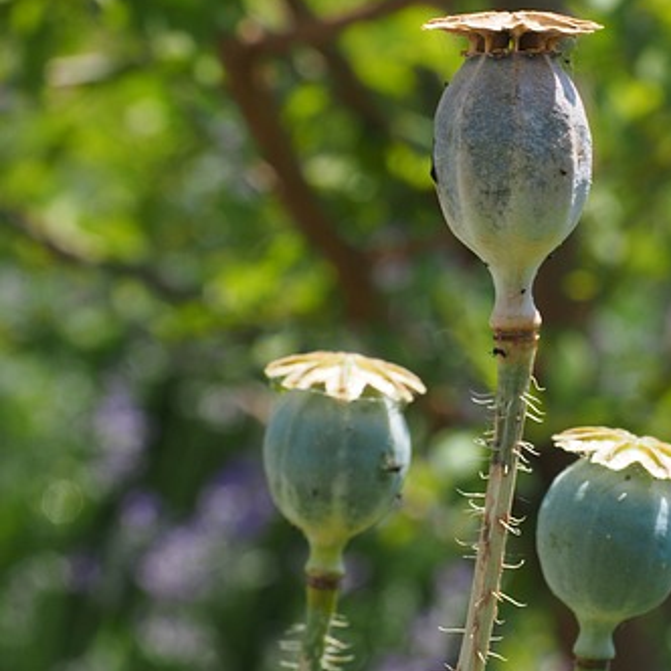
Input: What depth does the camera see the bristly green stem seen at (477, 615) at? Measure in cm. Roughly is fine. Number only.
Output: 50
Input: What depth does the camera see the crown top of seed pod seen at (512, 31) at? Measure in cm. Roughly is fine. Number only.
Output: 50
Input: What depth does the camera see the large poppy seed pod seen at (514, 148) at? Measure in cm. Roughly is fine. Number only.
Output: 50
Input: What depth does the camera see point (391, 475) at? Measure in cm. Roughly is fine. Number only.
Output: 55
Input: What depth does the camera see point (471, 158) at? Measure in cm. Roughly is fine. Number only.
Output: 50
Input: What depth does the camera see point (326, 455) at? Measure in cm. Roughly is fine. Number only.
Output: 55
